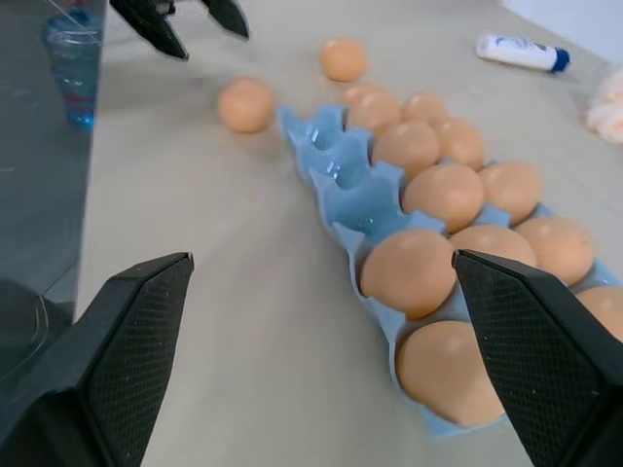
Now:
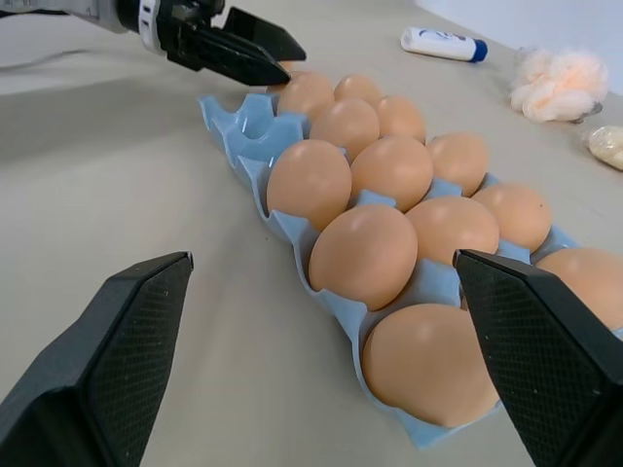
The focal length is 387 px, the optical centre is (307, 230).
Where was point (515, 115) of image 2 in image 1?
[589, 135]
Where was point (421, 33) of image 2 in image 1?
[498, 41]
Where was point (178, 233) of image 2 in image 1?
[252, 231]
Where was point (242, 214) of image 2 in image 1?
[307, 219]
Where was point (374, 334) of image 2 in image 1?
[409, 340]
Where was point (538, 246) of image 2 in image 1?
[578, 279]
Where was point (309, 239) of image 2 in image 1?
[363, 252]
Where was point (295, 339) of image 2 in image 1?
[342, 334]
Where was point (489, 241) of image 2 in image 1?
hidden
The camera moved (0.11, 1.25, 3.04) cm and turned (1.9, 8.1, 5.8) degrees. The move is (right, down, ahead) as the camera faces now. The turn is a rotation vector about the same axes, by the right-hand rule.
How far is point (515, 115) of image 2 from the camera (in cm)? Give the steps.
Same point in image 1: (589, 135)
Lens distortion: small
With the camera's turn undone = (589, 135) rotated by (-1.9, -8.1, -5.8) degrees = (502, 133)
Parallax in y = 133 − 115 = 18 px
Pixels from centre = 133 − 230 = -97 px
Depth = (focal length × move down − pixels from centre × move ahead) / parallax = (387 × 1.25 − (-97) × 3.04) / 18 = (483.75 − (-294.88)) / 18 = 778.63 / 18 = 43.3 cm
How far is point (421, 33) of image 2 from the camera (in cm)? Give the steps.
Same point in image 1: (498, 41)
Lens distortion: small
With the camera's turn undone = (498, 41) rotated by (-1.9, -8.1, -5.8) degrees = (414, 52)
Parallax in y = 52 − 33 = 19 px
Pixels from centre = 52 − 230 = -178 px
Depth = (focal length × move down − pixels from centre × move ahead) / parallax = (387 × 1.25 − (-178) × 3.04) / 19 = (483.75 − (-541.12)) / 19 = 1024.87 / 19 = 53.9 cm
